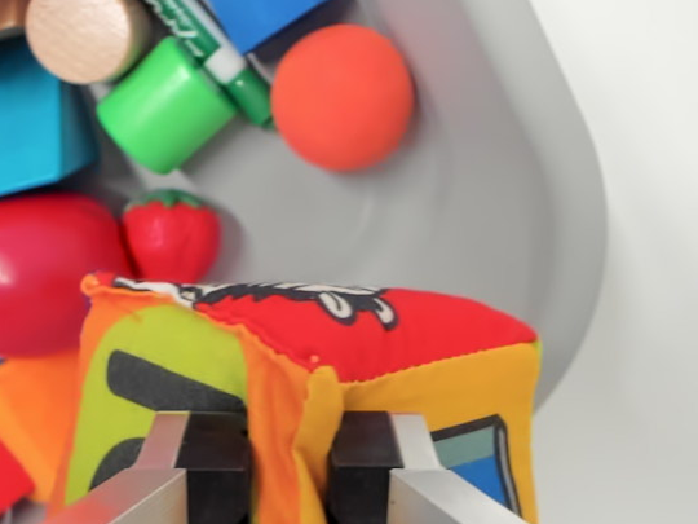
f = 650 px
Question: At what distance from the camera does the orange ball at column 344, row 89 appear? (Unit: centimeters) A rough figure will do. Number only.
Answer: 26

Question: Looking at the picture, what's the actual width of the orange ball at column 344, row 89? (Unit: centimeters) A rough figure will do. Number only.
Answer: 6

